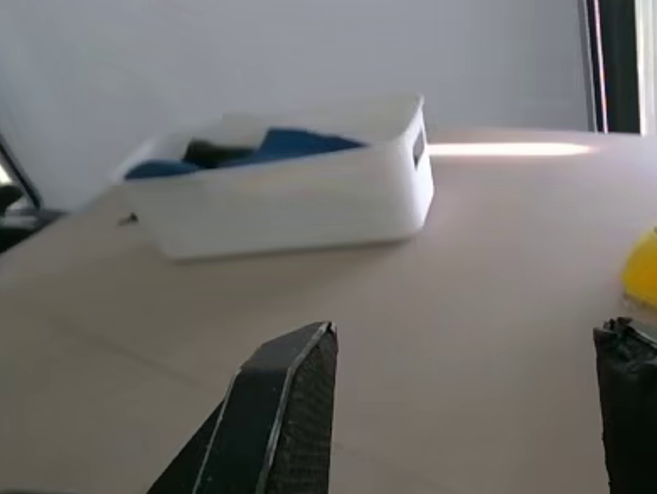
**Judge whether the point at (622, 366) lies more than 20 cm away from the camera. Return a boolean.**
False

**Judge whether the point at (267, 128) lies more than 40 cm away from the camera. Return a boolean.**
True

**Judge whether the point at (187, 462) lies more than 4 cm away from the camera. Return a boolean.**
True

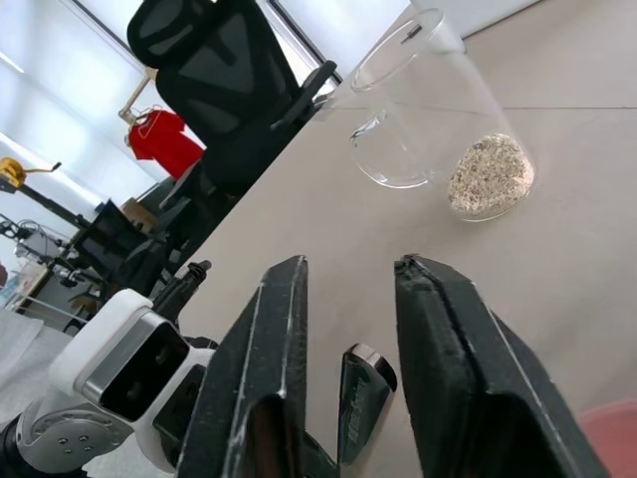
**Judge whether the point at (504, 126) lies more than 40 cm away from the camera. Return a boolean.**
False

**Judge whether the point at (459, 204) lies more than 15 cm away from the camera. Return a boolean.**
True

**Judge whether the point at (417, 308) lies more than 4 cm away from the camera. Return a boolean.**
True

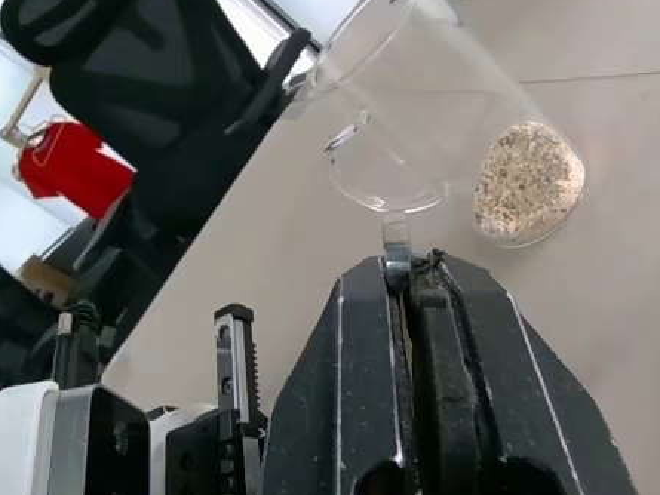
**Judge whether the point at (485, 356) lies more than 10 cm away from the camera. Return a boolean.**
False

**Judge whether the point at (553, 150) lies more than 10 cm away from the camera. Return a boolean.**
True

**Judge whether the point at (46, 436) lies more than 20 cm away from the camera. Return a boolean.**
False

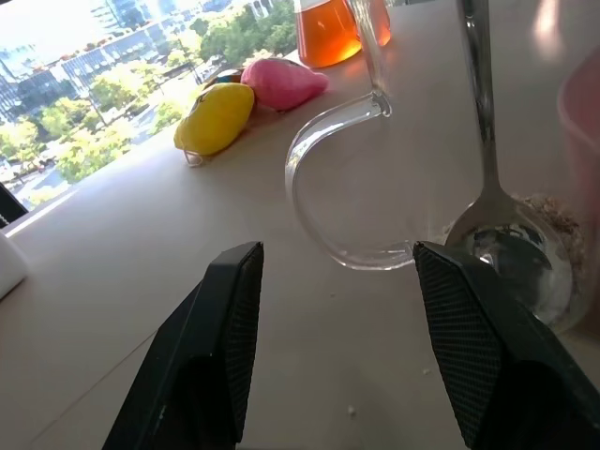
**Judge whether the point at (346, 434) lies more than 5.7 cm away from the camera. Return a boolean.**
True

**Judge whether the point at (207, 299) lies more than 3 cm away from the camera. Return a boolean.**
True

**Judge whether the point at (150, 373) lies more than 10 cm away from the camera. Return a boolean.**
False

